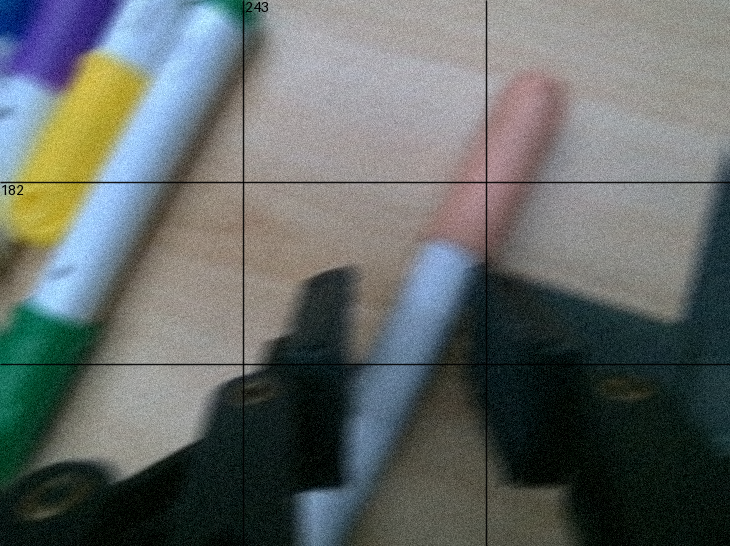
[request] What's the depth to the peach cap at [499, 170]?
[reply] The camera is separated from the peach cap at [499, 170] by 11.4 centimeters.
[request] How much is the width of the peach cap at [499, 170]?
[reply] For the peach cap at [499, 170], the width is 1.6 centimeters.
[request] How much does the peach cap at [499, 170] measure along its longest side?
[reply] The true length of the peach cap at [499, 170], not its pixel size, is 4.7 centimeters.
